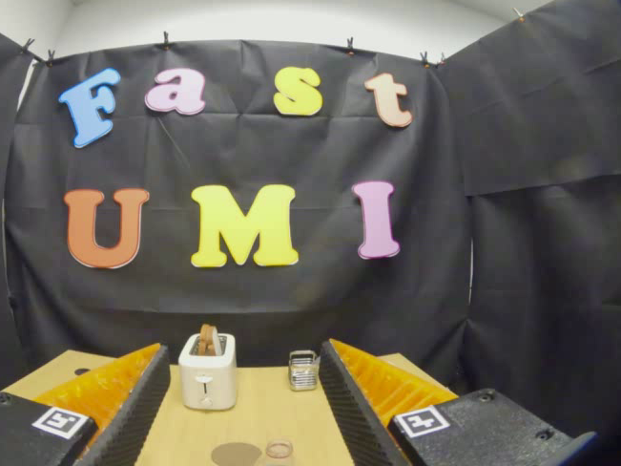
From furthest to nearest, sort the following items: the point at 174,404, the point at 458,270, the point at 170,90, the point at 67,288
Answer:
the point at 458,270 > the point at 170,90 > the point at 67,288 > the point at 174,404

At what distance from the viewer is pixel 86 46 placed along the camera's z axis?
98.2 cm

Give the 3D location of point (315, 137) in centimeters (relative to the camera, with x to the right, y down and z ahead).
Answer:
(2.8, -39.6, 110.1)

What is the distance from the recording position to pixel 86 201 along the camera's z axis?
0.884m

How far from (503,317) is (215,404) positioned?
1060 mm

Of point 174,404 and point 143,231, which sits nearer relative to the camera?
point 174,404

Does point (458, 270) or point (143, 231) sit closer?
point (143, 231)

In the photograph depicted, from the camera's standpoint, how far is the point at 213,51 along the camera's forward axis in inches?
41.15

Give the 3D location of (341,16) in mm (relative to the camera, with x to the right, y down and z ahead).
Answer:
(244, -1273, 1256)

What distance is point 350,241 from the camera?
106.2 cm

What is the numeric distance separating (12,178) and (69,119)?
35.9 cm

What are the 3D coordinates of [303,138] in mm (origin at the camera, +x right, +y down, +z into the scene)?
(-14, -388, 1088)

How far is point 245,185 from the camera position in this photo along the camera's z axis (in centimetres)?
102.3

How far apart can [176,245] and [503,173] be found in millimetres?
1231

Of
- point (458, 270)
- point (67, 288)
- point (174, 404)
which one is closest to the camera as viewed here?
point (174, 404)

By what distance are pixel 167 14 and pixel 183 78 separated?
0.652 meters

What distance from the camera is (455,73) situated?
3.812ft

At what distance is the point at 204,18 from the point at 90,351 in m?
1.779

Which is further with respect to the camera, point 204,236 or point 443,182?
point 443,182

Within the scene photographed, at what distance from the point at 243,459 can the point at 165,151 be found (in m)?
1.065

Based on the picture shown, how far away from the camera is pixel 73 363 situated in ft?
2.246

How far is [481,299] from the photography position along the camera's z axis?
3.683 feet

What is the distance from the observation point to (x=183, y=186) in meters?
0.973
